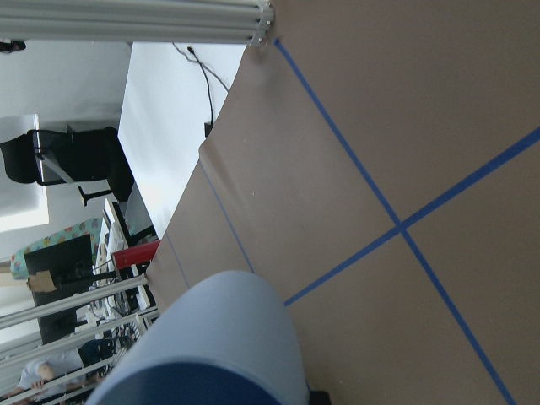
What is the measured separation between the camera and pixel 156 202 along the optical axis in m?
1.548

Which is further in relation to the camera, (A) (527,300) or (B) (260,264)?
(B) (260,264)

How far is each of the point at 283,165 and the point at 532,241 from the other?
1.276 ft

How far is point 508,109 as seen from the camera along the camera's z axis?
0.368 metres

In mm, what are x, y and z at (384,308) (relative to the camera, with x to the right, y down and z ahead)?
(161, 152, 551)

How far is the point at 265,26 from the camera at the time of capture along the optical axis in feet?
1.989

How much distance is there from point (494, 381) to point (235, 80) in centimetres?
60.9

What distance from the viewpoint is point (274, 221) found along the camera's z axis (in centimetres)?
73.0

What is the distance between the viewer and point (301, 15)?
0.559 meters

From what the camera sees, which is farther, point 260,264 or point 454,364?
point 260,264

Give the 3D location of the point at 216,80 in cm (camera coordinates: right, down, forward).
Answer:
(-13.7, -30.7, 99.1)

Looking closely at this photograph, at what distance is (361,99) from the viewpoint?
505mm

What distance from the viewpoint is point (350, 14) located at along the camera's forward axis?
49.0cm

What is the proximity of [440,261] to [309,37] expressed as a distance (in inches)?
13.85

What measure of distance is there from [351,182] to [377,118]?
100 mm

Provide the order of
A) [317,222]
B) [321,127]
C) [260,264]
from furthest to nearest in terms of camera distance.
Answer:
[260,264] > [317,222] > [321,127]

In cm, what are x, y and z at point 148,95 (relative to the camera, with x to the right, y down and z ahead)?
(-43.0, -37.4, 137.9)

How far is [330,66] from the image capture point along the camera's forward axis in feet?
1.759

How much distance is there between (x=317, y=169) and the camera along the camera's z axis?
60.1 centimetres

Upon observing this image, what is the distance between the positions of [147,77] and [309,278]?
1010 mm

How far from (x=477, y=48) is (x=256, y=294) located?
0.357 meters

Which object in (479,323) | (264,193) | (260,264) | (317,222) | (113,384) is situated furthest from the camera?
(260,264)
